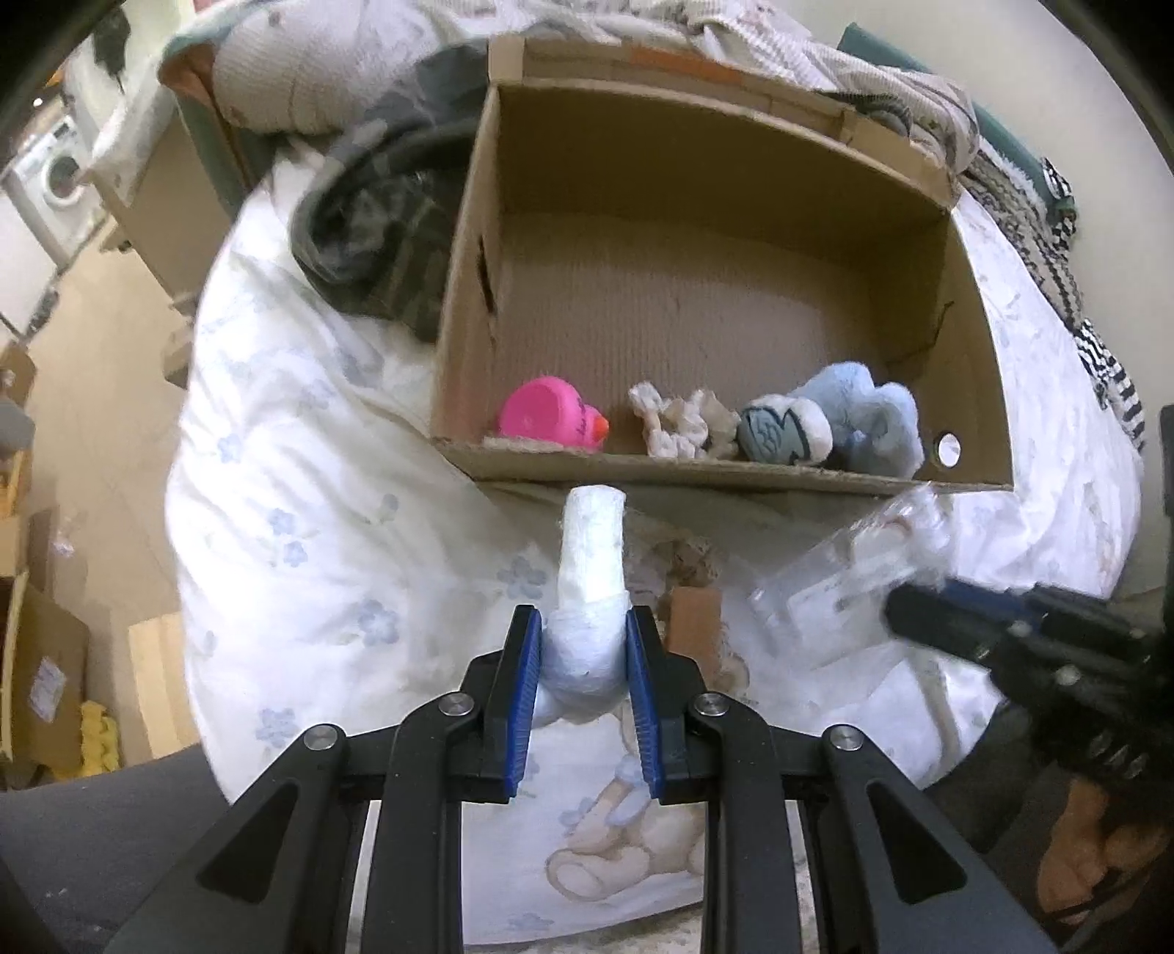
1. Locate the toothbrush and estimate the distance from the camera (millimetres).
I can't answer that: there isn't a toothbrush in the photo.
2. Where in the image do you see a light blue plush toy, and how far from the camera (in millimetres)?
(844, 426), 195 millimetres
3. Point to a pink rubber duck.
(551, 419)
4. Find the beige knotted rag and give the pixel.
(683, 426)
